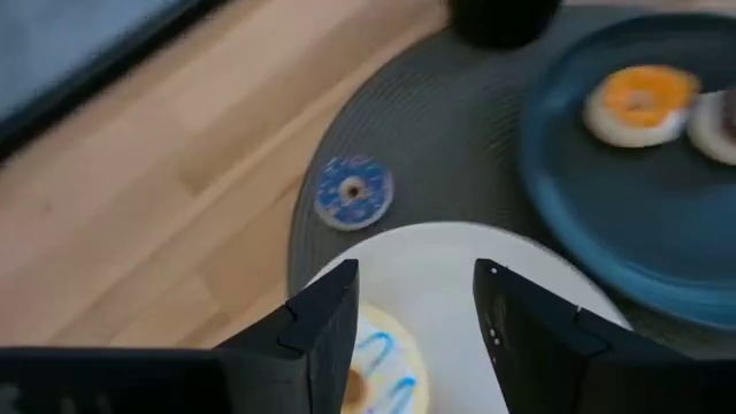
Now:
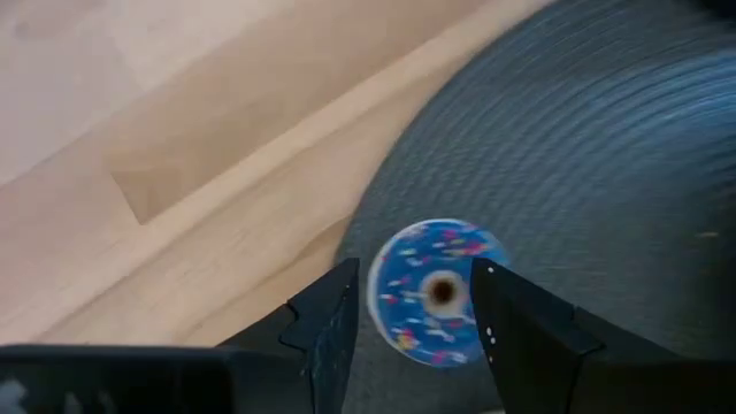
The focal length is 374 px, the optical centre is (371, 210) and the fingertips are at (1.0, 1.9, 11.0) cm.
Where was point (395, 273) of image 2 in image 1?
[324, 179]
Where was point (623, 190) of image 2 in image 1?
[448, 133]
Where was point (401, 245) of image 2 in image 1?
[328, 167]
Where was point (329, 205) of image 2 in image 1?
[294, 168]
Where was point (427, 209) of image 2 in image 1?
[344, 154]
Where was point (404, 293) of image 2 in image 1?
[329, 188]
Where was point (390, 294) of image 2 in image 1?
[322, 190]
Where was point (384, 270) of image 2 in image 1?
[319, 180]
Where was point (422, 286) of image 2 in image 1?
[341, 186]
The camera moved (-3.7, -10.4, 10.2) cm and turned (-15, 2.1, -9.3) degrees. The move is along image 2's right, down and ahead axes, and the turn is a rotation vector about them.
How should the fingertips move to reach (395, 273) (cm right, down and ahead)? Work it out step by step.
Same point in image 1: (324, 179)
Lens distortion: small
Corrected for the turn = (324, 179) rotated by (15, -2.1, 9.3) degrees = (321, 67)
Shift in y = 67 - 273 = -206 px
Pixels from centre = 67 - 210 = -143 px
Depth = (focal length * move down - pixels from centre * move ahead) / shift = (374 * (-10.4) - (-143) * 10.2) / (-206) = (-3889.6 - (-1458.6)) / (-206) = -2431 / (-206) = 11.8 cm
Right of the camera = (x - centre x) * depth / focal length = (395 - 371) * 11.8 / 374 = 0.8 cm
Down from the camera = (y - centre y) * depth / focal length = (273 - 210) * 11.8 / 374 = 2.0 cm
From the fingertips = (right, down, depth) - fingertips = (0.8, 2.0, 11.8) - (1.0, 1.9, 11.0) = (-0.2, 0.1, 0.8) cm
If I closed now, would that point be between the fingertips? maybe
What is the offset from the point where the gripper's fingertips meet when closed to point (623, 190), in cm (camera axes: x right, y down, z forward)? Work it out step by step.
Same point in image 1: (448, 133)
Lens distortion: small
Corrected for the turn = (448, 133) rotated by (15, -2.1, 9.3) degrees = (461, 38)
Shift in x = 461 - 623 = -162 px
Pixels from centre = 461 - 371 = 90 px
Depth = (focal length * move right - pixels from centre * move ahead) / shift = (374 * (-3.7) - 90 * 10.2) / (-162) = (-1383.8 - 918) / (-162) = -2301.8 / (-162) = 14.2 cm
Right of the camera = (x - centre x) * depth / focal length = (623 - 371) * 14.2 / 374 = 9.6 cm
Down from the camera = (y - centre y) * depth / focal length = (190 - 210) * 14.2 / 374 = -0.8 cm
From the fingertips = (right, down, depth) - fingertips = (9.6, -0.8, 14.2) - (1.0, 1.9, 11.0) = (8.6, -2.7, 3.2) cm
If I closed now, would that point be between the fingertips? no
